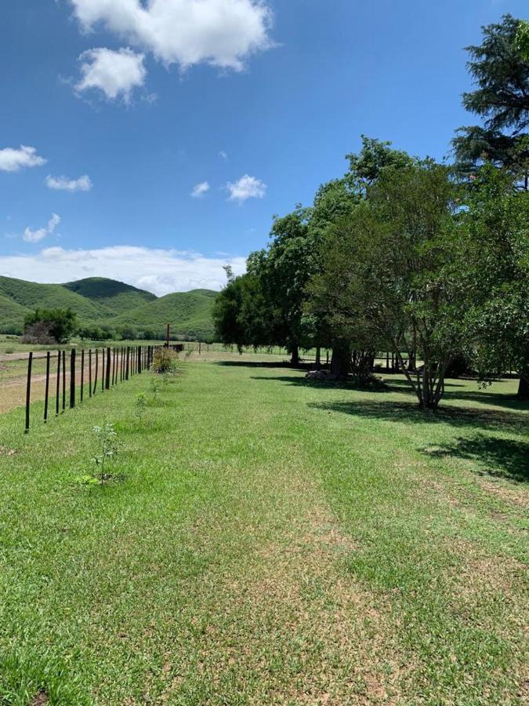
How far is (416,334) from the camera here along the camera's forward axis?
536 inches

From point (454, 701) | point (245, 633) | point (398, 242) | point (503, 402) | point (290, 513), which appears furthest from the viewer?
point (503, 402)

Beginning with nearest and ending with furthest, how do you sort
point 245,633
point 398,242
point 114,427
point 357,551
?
point 245,633, point 357,551, point 114,427, point 398,242

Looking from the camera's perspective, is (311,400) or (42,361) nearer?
(311,400)

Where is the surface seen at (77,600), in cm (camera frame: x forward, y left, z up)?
(281, 119, -157)

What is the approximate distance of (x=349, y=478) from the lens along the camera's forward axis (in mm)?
5621

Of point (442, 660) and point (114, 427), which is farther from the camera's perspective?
point (114, 427)

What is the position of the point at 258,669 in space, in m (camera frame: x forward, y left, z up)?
(2.31, 0.03, -1.66)

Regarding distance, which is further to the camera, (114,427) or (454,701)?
(114,427)

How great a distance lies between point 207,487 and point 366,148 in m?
25.3

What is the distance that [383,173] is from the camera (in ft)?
45.8

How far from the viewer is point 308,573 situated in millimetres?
3270

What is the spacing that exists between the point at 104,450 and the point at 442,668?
437 centimetres

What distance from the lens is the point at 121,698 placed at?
2.10 m

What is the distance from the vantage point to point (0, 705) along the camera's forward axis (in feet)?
6.61

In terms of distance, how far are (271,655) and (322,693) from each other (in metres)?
0.34

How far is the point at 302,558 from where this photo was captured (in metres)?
3.51

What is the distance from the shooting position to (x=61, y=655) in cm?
232

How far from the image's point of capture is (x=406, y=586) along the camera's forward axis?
3125 mm

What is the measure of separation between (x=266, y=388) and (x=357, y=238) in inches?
261

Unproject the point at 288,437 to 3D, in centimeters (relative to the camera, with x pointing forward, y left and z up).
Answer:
(796, -44, -152)

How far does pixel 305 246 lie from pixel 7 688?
2153 centimetres

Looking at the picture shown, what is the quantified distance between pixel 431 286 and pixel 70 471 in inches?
370
